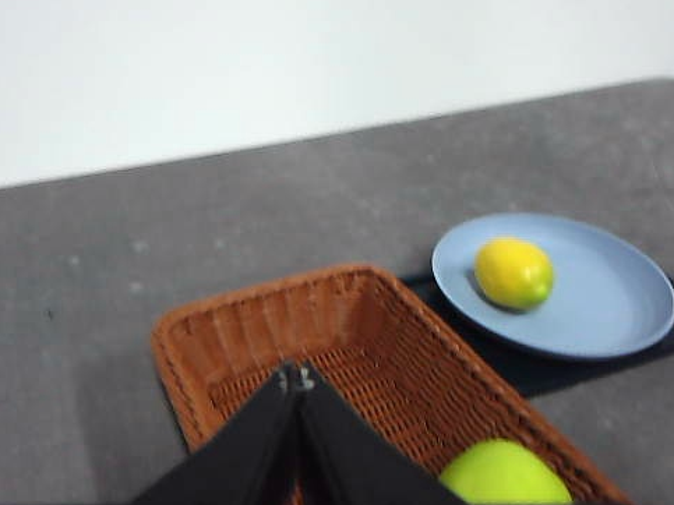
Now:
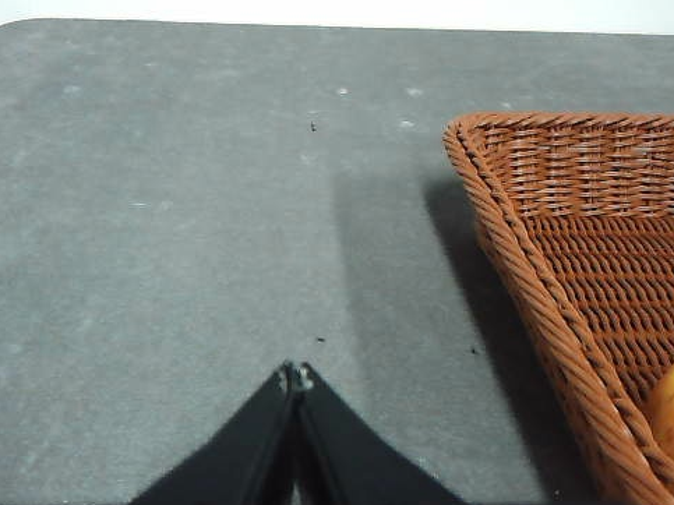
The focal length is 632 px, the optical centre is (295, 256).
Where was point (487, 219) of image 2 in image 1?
[185, 429]
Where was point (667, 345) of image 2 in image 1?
hidden
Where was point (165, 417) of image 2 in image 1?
out of view
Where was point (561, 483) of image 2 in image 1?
out of view
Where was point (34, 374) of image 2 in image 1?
out of view
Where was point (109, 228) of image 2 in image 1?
out of view
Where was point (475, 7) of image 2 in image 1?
[183, 140]
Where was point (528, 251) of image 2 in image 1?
hidden
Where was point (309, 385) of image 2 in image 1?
on the gripper
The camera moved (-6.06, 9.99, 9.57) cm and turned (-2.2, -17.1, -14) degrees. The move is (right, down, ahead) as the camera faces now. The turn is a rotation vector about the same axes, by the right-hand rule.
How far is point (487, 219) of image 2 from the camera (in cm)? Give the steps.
Same point in image 1: (185, 429)
Lens distortion: small
With the camera's turn undone = (185, 429) rotated by (2.2, 17.1, 14) degrees = (339, 393)
Parallax in y = 393 - 219 = 174 px
Pixels from centre = 393 - 256 = 137 px
Depth = (focal length * move down - pixels from centre * move ahead) / parallax = (632 * 9.99 - 137 * 9.57) / 174 = (6313.68 - 1311.09) / 174 = 5002.59 / 174 = 28.8 cm
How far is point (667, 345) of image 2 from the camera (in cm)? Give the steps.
Same point in image 1: hidden, so can't triangulate
Estimated depth ≈ 29.5 cm
